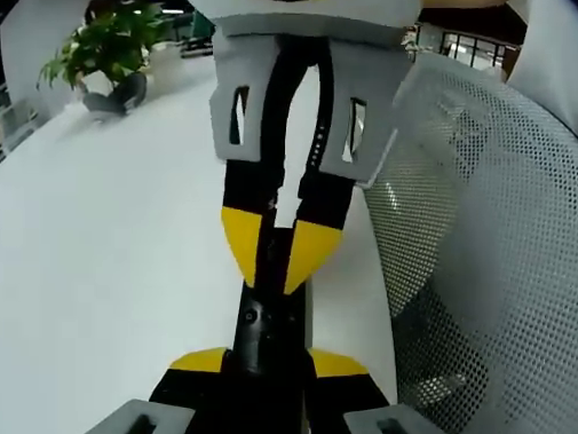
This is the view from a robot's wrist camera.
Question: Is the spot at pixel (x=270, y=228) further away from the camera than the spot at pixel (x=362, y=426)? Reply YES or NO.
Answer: YES

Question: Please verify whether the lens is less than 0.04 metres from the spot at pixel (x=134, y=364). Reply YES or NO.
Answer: NO

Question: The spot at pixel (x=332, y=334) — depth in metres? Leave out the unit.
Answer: 0.133

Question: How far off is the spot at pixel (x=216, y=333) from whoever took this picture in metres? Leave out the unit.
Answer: 0.129

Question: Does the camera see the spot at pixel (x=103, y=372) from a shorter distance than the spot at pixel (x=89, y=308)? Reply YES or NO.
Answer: YES

